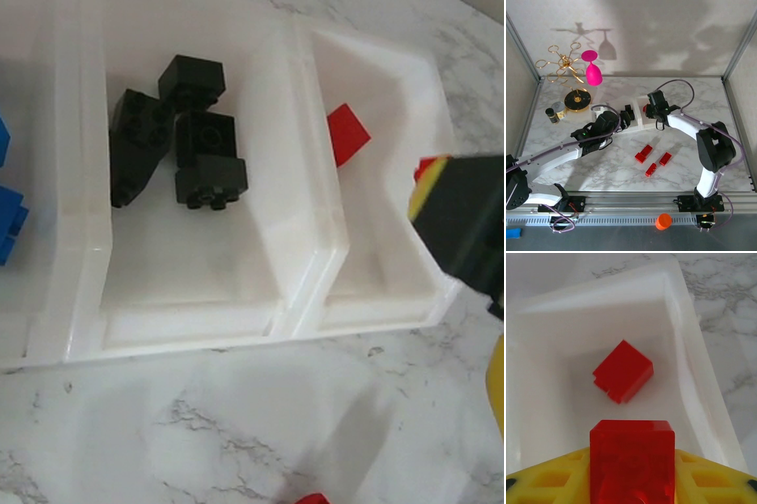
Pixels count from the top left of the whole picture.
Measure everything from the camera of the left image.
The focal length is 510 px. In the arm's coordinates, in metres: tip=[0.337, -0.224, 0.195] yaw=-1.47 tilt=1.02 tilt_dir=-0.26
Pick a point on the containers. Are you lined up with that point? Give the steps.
Containers: at (201, 338)
Where the gripper would land, going straight down: (40, 388)
Error right in the image ≈ 0.067 m
Error up in the image ≈ 0.024 m
Image right, in the arm's axes = (cos(yaw), sin(yaw)) = (cos(-1.47), sin(-1.47)) = (0.101, -0.995)
Image up, in the arm's axes = (-sin(yaw), cos(yaw)) = (0.995, 0.101)
Move = error right × image right + error up × image up = 0.067 × (0.101, -0.995) + 0.024 × (0.995, 0.101) = (0.031, -0.064) m
Goal = tip + move = (0.337, -0.224) + (0.031, -0.064) = (0.368, -0.288) m
Distance to move = √(0.031² + (-0.064)²) = 0.071 m
Lined up (within 0.02 m)? 0.071 ≥ 0.02, so no
